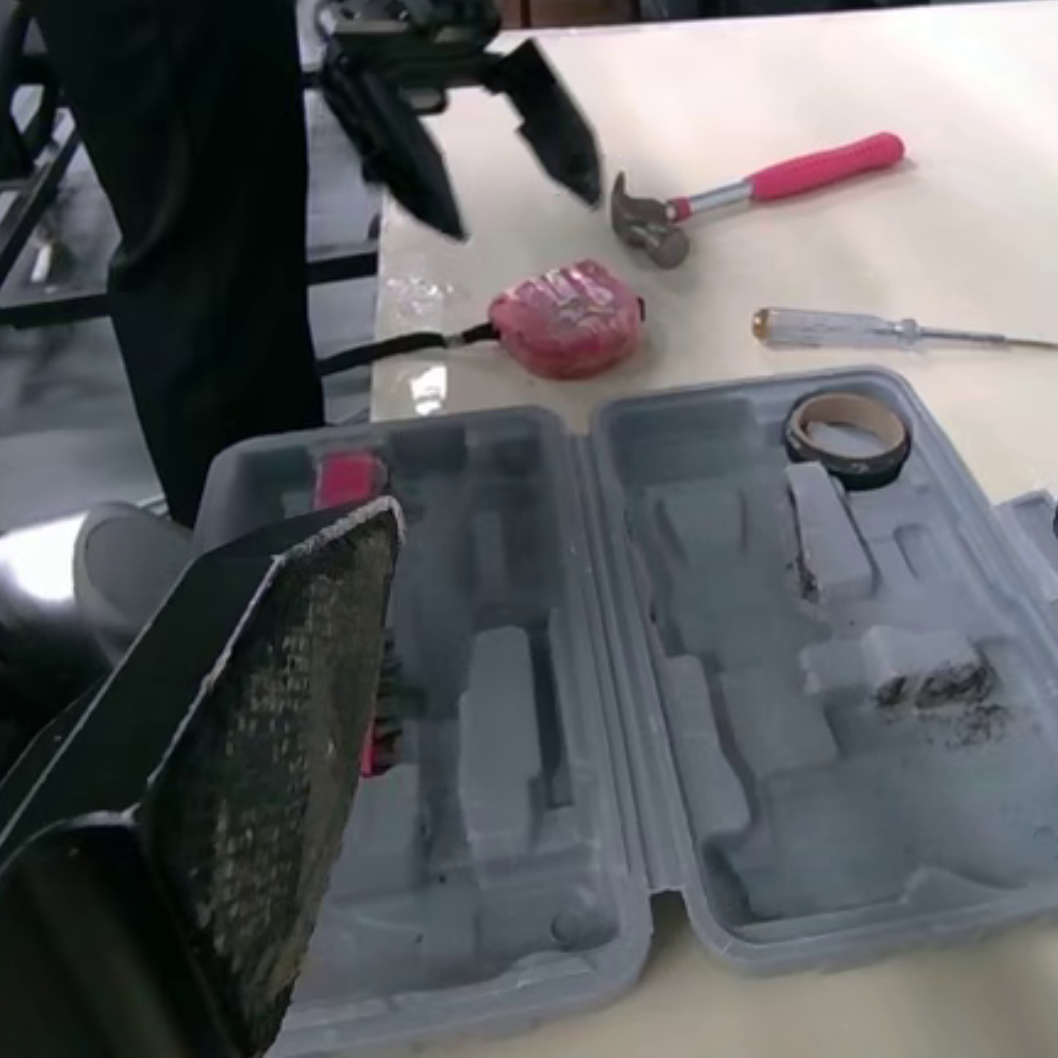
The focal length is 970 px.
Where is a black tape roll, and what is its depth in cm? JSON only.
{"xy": [838, 408], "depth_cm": 34.3}
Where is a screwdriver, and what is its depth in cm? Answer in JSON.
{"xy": [776, 327], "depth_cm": 39.3}
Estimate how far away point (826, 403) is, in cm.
34.1
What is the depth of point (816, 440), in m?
0.333
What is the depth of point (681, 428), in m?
0.341
